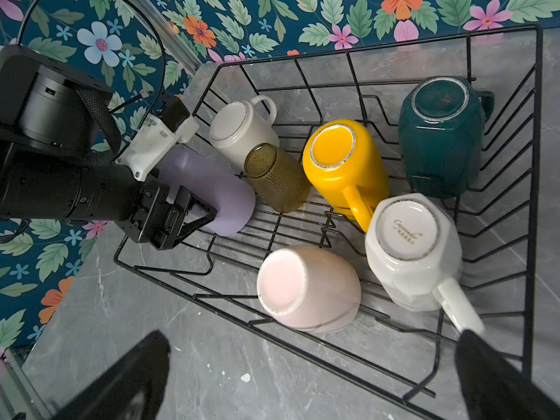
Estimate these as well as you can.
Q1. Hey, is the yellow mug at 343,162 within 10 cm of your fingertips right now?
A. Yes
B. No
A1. B

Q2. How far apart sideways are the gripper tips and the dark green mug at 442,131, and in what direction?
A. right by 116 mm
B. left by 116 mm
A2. A

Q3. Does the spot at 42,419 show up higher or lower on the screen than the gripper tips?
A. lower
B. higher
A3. A

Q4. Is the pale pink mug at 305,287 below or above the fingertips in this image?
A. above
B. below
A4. A

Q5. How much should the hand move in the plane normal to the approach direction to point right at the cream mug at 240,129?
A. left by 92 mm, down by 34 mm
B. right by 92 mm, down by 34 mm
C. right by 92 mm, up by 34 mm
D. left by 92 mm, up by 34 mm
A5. A

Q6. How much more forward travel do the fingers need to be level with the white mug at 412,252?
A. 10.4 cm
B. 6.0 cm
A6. A

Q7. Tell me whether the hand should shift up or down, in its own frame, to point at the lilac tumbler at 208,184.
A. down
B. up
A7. A

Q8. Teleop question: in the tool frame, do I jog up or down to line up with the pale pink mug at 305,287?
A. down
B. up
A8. A

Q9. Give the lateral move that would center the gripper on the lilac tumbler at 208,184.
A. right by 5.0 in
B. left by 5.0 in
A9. B

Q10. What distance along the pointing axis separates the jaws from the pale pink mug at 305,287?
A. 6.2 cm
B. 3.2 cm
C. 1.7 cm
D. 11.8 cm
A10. D

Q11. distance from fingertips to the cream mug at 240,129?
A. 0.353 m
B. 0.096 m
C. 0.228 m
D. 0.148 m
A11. A

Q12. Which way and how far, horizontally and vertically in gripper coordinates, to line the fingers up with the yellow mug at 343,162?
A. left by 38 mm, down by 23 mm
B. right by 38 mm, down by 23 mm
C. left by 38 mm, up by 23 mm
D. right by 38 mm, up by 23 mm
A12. B

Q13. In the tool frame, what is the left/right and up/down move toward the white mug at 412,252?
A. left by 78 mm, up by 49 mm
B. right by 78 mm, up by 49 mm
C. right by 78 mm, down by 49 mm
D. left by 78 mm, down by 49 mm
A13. C

